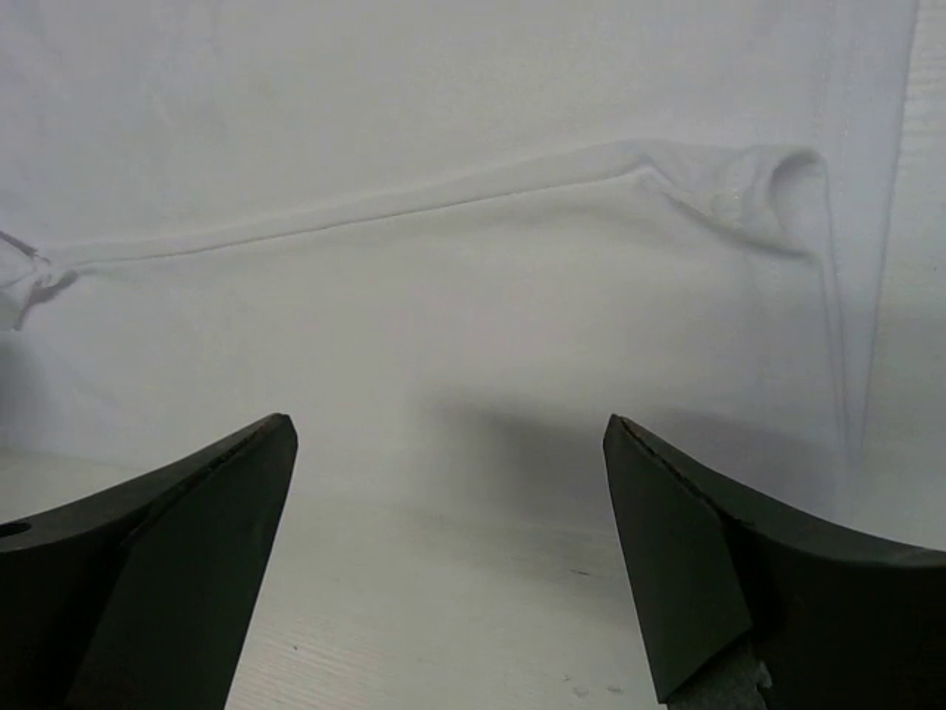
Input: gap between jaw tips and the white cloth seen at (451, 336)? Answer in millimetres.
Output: About 85 mm.
